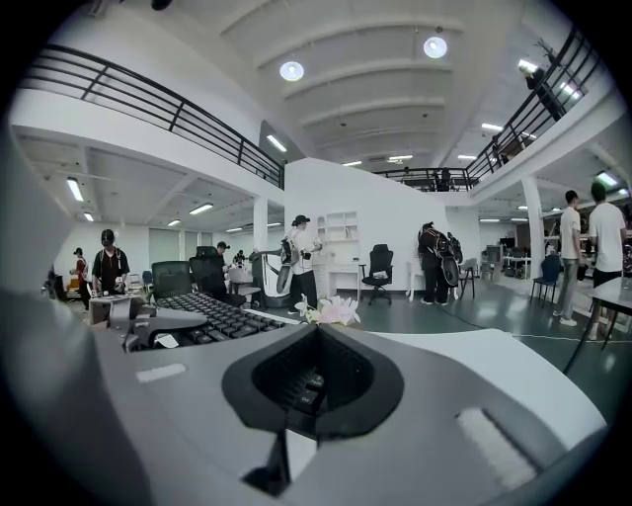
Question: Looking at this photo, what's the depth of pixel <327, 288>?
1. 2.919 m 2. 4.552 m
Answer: 1

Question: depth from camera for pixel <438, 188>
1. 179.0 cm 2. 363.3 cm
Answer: 2

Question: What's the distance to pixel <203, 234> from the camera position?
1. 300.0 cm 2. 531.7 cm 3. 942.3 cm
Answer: 2

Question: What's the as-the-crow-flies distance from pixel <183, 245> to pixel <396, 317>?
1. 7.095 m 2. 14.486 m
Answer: 1

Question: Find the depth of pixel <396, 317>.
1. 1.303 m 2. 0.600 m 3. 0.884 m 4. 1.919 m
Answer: 4

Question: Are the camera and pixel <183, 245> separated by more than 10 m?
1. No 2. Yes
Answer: 1

